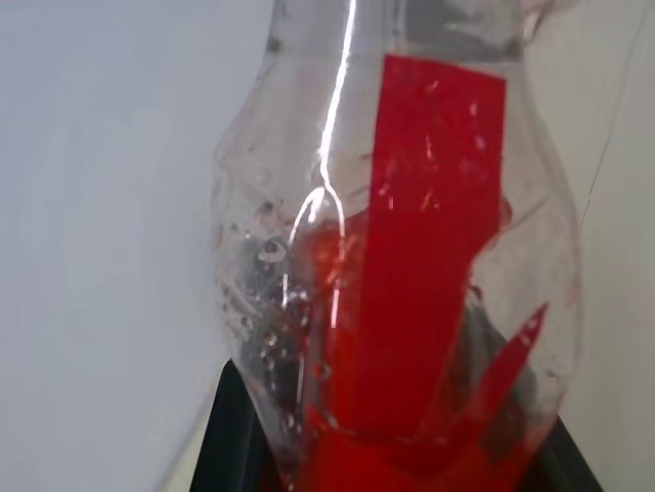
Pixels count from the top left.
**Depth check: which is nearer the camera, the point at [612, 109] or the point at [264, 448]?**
the point at [264, 448]

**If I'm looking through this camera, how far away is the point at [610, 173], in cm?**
about 27.3 cm

